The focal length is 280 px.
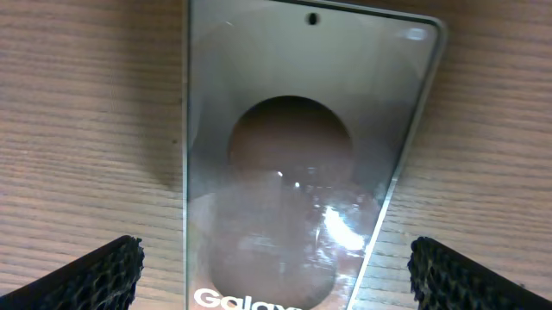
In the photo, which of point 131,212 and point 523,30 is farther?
point 131,212

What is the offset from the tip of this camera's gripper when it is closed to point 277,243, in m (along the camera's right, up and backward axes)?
(0.001, -0.004, -0.024)

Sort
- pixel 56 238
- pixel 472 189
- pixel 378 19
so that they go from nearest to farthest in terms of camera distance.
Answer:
pixel 378 19 < pixel 472 189 < pixel 56 238

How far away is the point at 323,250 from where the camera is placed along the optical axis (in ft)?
0.390

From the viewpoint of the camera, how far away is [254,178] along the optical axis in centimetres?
10.7

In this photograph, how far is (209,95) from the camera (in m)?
0.097

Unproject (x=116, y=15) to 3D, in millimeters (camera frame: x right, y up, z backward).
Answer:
(-54, 47, -92)

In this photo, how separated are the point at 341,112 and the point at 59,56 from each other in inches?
4.00

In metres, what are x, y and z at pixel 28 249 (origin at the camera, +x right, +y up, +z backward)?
(-0.122, -0.046, -0.136)

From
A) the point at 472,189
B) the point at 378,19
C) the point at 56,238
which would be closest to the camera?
the point at 378,19

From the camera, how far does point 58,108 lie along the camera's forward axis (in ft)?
0.349

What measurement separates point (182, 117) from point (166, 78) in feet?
0.048

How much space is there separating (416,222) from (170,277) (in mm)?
118

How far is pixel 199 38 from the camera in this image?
3.52 inches

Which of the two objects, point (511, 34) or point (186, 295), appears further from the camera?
point (186, 295)

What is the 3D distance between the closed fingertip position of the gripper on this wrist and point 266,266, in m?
0.032

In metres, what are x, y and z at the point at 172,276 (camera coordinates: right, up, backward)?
(-0.052, -0.060, -0.138)

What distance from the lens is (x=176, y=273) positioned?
0.137m

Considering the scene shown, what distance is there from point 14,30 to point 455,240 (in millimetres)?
188

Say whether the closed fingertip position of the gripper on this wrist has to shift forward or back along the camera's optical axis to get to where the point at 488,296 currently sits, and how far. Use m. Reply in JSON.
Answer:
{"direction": "back", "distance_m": 0.032}

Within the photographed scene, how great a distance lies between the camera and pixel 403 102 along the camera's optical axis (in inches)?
3.63

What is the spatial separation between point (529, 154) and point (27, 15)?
0.608 ft

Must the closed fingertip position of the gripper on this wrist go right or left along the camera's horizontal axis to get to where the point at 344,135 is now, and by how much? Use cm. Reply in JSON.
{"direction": "right", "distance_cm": 2.4}

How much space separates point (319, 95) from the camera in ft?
0.304

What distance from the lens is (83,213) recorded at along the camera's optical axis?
126 mm

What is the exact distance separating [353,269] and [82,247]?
0.420ft
